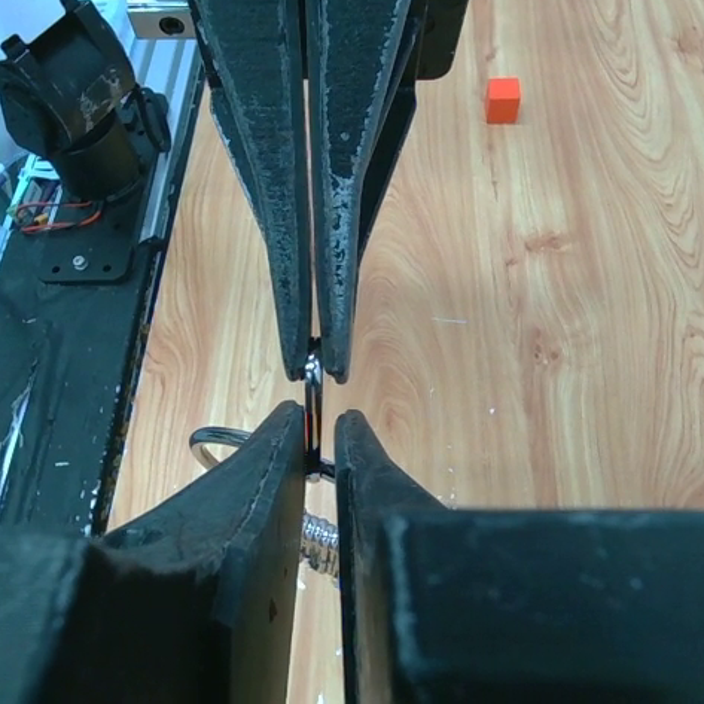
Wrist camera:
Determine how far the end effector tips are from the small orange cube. ~0.45 metres.
